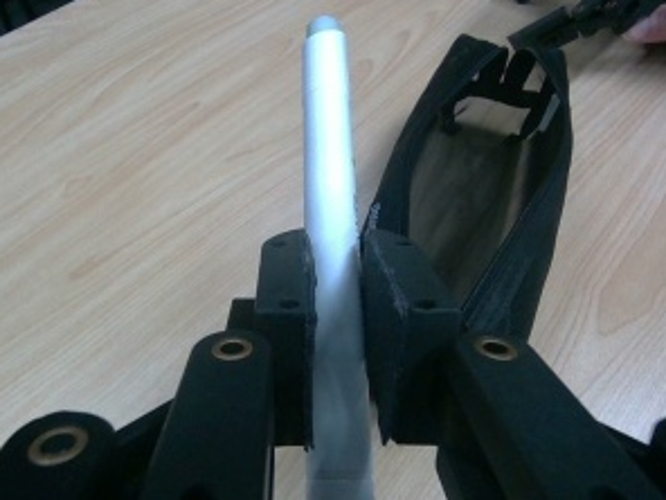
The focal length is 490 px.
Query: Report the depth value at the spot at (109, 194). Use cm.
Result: roughly 28.9 cm
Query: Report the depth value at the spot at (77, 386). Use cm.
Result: roughly 22.2 cm
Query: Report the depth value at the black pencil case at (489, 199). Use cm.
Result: roughly 29.4 cm
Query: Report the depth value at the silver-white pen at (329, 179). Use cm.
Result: roughly 11.3 cm
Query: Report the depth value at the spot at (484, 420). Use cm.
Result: roughly 6.4 cm
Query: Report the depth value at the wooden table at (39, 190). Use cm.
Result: roughly 29.0 cm
